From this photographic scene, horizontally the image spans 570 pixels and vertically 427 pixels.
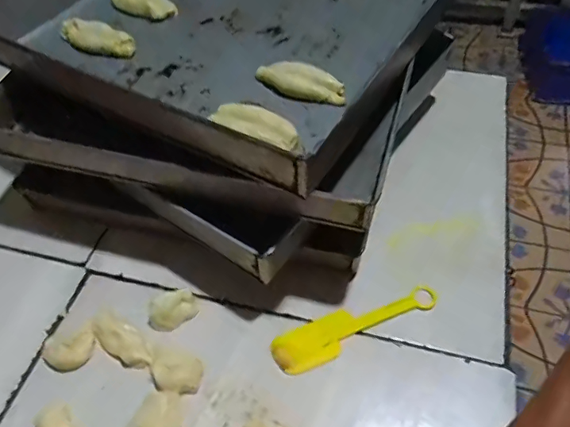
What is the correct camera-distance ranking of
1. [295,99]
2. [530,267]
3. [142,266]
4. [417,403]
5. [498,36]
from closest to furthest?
1. [417,403]
2. [295,99]
3. [142,266]
4. [530,267]
5. [498,36]

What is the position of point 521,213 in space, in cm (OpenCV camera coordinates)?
(82.0, 0.1, 169.9)

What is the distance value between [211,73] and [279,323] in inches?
11.74

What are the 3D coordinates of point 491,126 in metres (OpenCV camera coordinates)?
(0.344, -0.145, 0.820)

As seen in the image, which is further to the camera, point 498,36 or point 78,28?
point 498,36

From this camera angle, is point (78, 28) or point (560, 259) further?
point (560, 259)

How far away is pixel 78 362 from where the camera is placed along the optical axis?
528mm

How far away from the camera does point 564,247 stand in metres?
1.624

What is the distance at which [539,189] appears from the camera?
5.883 feet

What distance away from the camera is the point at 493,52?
2.526m

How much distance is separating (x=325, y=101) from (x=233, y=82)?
111 mm

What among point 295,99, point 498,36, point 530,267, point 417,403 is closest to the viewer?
point 417,403

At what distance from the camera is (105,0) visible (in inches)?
26.13

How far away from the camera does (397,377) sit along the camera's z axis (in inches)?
19.72

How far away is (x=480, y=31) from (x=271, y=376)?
237.9cm

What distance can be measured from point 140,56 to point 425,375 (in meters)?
0.488

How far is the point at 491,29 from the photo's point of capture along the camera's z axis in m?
2.298

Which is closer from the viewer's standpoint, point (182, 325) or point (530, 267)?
point (182, 325)

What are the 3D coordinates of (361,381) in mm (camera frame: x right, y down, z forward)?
(78, 171, 499)

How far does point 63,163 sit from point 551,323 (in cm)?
141.1

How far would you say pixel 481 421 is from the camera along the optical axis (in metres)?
0.461

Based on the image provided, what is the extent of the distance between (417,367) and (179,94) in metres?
0.393

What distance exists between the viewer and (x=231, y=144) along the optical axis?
1.444 feet
